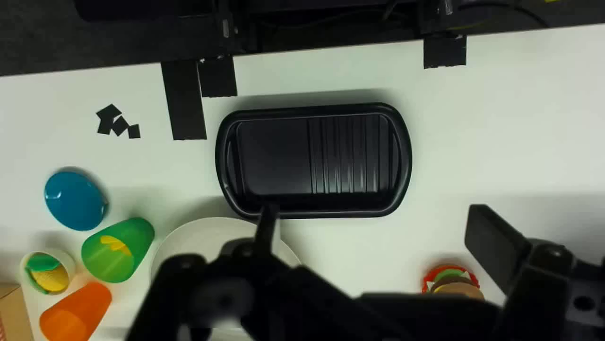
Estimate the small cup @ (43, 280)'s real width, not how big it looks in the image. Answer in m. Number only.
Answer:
0.080
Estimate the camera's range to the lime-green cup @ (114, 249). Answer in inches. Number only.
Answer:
18.6
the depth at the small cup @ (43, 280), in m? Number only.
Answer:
0.527
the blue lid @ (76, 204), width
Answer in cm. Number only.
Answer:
9.8
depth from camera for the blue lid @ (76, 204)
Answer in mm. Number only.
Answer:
536
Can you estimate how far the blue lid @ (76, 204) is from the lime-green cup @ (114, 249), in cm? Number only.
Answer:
12.6
